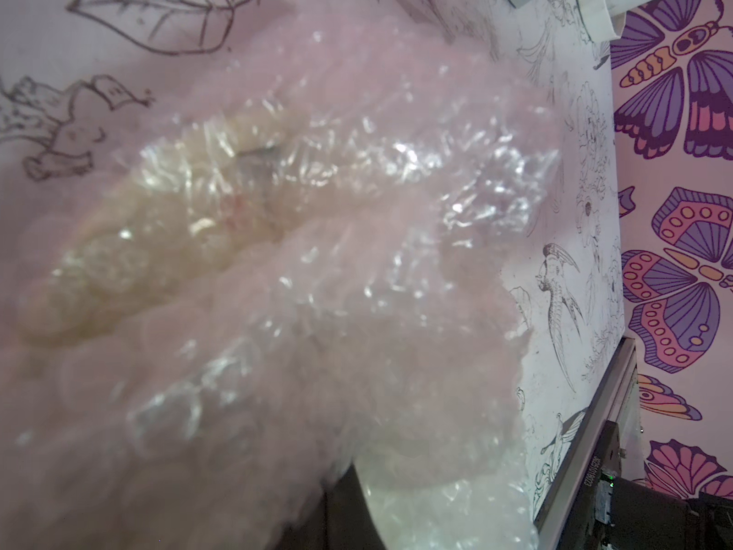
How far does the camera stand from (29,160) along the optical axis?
5.3 centimetres

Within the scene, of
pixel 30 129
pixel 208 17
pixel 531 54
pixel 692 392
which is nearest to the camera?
pixel 30 129

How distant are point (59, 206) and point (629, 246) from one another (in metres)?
0.67

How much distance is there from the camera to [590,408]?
36.3 cm

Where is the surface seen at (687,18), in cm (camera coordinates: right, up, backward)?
(40.5, 30.6, -44.3)

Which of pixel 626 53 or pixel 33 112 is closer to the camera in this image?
pixel 33 112

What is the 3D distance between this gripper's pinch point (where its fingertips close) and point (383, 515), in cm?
2.6

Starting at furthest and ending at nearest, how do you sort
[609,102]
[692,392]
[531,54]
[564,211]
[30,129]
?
1. [692,392]
2. [609,102]
3. [564,211]
4. [531,54]
5. [30,129]

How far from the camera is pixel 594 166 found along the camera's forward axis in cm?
38.3

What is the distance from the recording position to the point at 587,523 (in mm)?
319

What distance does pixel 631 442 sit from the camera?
0.52 metres

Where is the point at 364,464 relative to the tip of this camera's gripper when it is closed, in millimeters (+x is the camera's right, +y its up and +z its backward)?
(11, -1, 7)

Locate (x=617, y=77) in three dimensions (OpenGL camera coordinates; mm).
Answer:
(359, 269, -492)

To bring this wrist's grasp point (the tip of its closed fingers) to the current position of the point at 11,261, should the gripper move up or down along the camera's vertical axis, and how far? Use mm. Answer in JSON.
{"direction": "up", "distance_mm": 52}

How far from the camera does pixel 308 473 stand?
0.07 meters

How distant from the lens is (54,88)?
56 millimetres

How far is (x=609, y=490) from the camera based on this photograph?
13.32 inches

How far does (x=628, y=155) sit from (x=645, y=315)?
0.767ft

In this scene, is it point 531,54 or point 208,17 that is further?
point 531,54

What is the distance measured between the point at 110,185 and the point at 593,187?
0.45 m

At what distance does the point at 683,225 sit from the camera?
49.5 cm

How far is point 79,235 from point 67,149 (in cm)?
1.7

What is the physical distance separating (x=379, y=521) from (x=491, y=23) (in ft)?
0.81

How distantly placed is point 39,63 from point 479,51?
199 millimetres

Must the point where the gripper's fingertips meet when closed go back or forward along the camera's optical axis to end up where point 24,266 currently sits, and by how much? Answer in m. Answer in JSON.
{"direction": "back", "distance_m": 0.042}

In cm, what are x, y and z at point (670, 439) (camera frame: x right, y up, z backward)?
(48.6, -24.9, -56.8)

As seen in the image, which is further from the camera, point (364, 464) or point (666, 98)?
point (666, 98)
